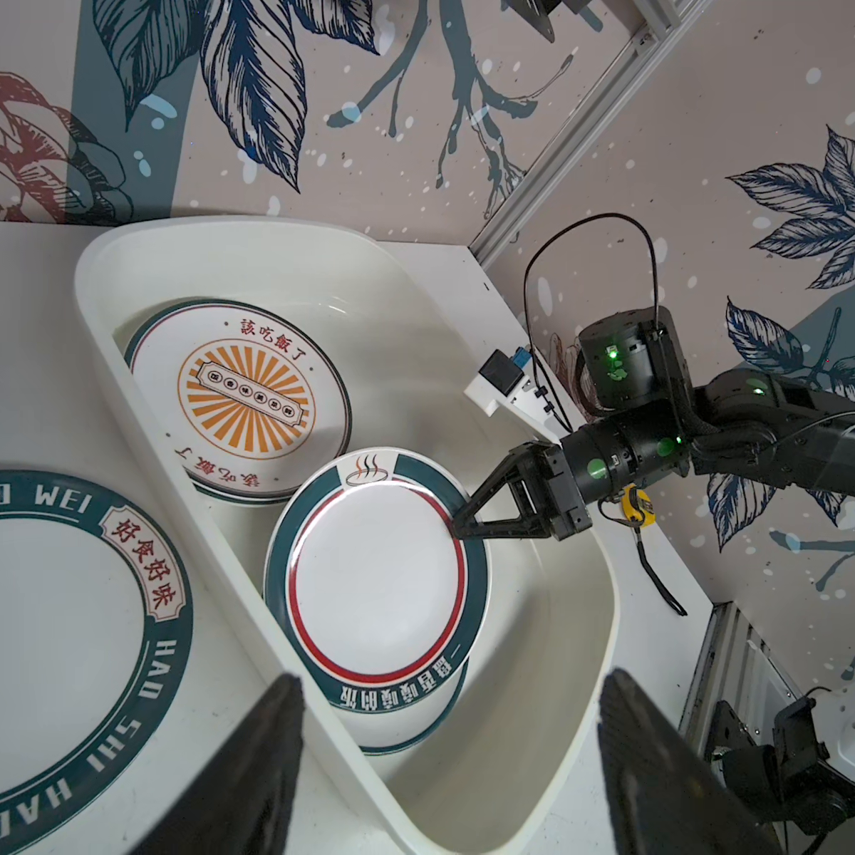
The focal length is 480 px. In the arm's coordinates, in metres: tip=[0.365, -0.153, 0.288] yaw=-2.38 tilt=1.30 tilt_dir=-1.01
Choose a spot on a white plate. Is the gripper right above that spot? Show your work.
White plate: pixel (375, 586)
Going straight down, the gripper lands at: (154, 831)
Error right in the picture ~ 0.098 m
Error up in the picture ~ 0.144 m
Picture right, in the arm's axes = (cos(yaw), sin(yaw)) = (cos(-2.38), sin(-2.38)) = (-0.724, -0.690)
Picture up, in the arm's axes = (-sin(yaw), cos(yaw)) = (0.690, -0.724)
Move = error right * picture right + error up * picture up = 0.098 * (-0.724, -0.690) + 0.144 * (0.690, -0.724) = (0.028, -0.172) m
New position = tip + move = (0.365, -0.153) + (0.028, -0.172) = (0.393, -0.325) m
Length of the move = sqrt(0.028**2 + (-0.172)**2) = 0.174 m
Lined up (within 0.02 m)? 0.174 >= 0.02, so no
